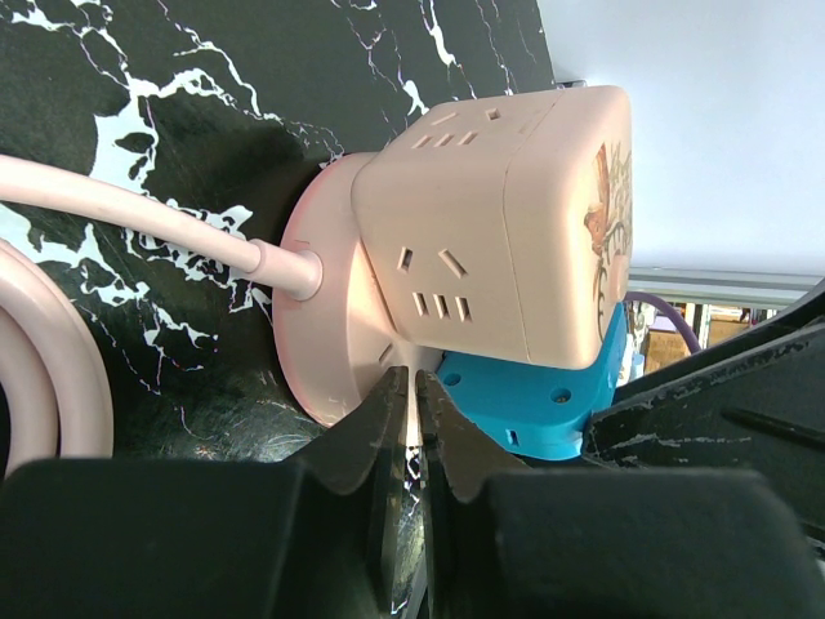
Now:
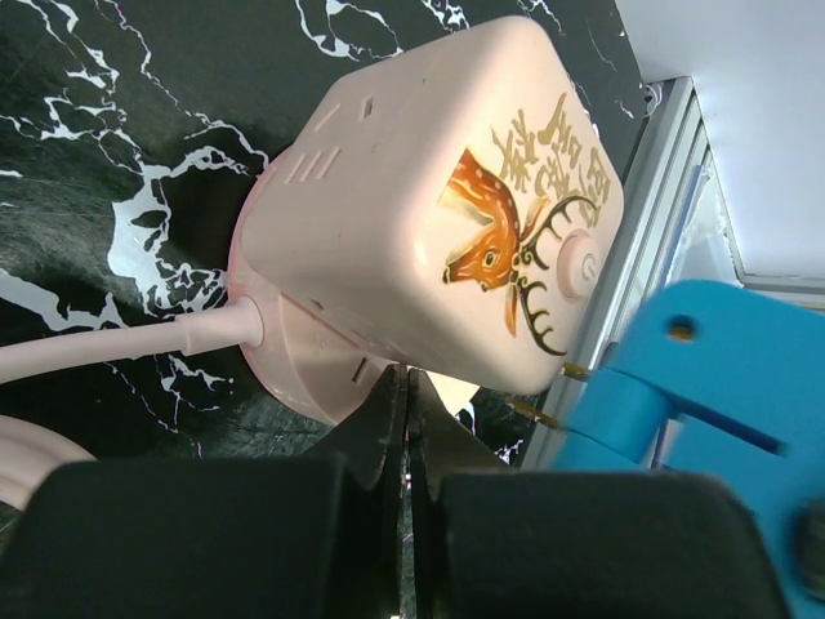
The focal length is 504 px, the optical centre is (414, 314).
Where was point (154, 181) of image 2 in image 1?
[140, 98]
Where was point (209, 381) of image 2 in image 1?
[193, 336]
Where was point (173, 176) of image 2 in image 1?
[161, 96]
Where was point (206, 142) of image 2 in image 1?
[196, 64]
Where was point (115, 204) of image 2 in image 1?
[98, 118]
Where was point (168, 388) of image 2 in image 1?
[151, 343]
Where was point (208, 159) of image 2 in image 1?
[197, 83]
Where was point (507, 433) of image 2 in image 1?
hidden
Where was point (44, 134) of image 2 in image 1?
[16, 17]
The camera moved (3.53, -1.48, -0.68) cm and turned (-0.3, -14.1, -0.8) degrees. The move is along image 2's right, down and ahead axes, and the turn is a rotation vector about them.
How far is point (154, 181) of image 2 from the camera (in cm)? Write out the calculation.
Same point in image 1: (140, 98)
Lens distortion: small
Without the rotation = (140, 98) rotated by (0.3, 14.1, 0.8) degrees = (287, 112)
Disparity in x = 287 − 154 = 133 px
Pixels from centre = 287 − 414 = -127 px
Depth = (focal length × move right − pixels from centre × move ahead) ÷ disparity = (504 × 3.53 − (-127) × (-0.68)) ÷ 133 = (1779.12 − 86.36) ÷ 133 = 1692.76 ÷ 133 = 12.7 cm
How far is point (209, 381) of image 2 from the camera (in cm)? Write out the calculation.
Same point in image 1: (193, 336)
Lens distortion: small
Without the rotation = (193, 336) rotated by (0.3, 14.1, 0.8) degrees = (329, 330)
Disparity in x = 329 − 209 = 120 px
Pixels from centre = 329 − 414 = -85 px
Depth = (focal length × move right − pixels from centre × move ahead) ÷ disparity = (504 × 3.53 − (-85) × (-0.68)) ÷ 120 = (1779.12 − 57.8) ÷ 120 = 1721.32 ÷ 120 = 14.3 cm
